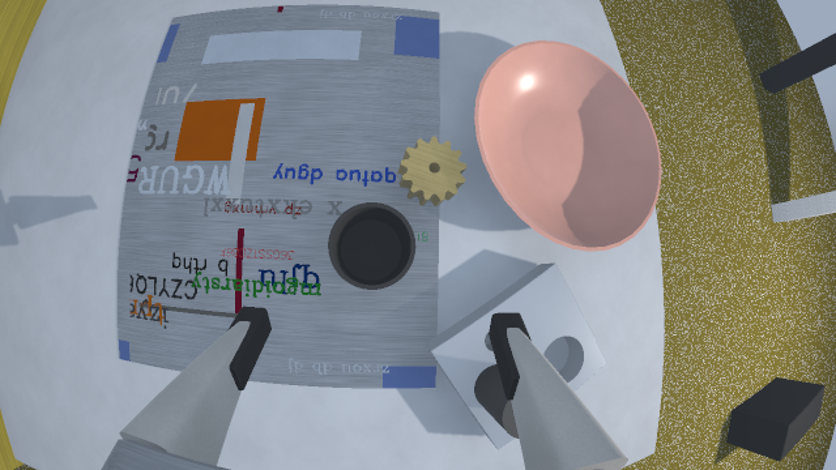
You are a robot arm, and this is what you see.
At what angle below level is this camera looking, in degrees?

80

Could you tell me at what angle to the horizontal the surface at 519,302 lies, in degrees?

1

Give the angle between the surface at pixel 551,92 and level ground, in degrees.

28

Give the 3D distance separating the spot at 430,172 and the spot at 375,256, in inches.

3

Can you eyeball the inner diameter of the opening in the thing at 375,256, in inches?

2

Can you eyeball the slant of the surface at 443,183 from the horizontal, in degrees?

0

